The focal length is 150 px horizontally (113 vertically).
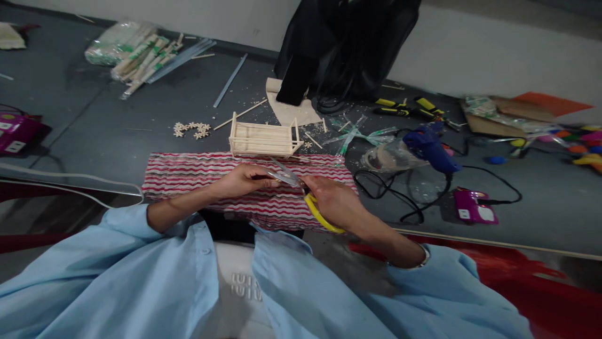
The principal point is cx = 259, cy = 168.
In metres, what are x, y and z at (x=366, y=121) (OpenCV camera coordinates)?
(0.315, -0.185, 0.438)

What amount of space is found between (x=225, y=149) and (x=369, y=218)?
1.058ft

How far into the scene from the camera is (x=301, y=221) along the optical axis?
0.312m

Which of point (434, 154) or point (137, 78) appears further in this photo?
point (137, 78)

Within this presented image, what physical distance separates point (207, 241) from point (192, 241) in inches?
0.84

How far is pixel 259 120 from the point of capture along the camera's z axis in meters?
0.388

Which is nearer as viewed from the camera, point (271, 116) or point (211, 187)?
point (211, 187)

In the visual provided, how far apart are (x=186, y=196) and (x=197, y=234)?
84mm

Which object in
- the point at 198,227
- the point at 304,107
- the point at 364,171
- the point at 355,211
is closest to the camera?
the point at 355,211

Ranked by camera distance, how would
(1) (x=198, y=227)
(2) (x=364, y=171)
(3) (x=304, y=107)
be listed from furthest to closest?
(3) (x=304, y=107)
(2) (x=364, y=171)
(1) (x=198, y=227)

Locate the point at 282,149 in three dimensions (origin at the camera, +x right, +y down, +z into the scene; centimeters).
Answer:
(4.9, -5.3, 32.0)

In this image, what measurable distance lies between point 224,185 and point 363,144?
1.301ft

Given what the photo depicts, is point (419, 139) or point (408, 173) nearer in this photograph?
point (419, 139)

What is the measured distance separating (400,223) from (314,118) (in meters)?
0.398

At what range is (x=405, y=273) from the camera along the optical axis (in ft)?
0.728

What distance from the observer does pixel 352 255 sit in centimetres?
99.2

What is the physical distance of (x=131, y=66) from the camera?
1.211 feet

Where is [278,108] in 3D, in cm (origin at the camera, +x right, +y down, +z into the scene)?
(4.9, -21.7, 40.8)

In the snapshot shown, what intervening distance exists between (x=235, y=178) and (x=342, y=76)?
0.442 meters

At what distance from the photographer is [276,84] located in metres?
0.411

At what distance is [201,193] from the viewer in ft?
0.836

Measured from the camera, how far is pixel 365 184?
0.365 metres

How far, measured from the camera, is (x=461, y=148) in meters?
0.461
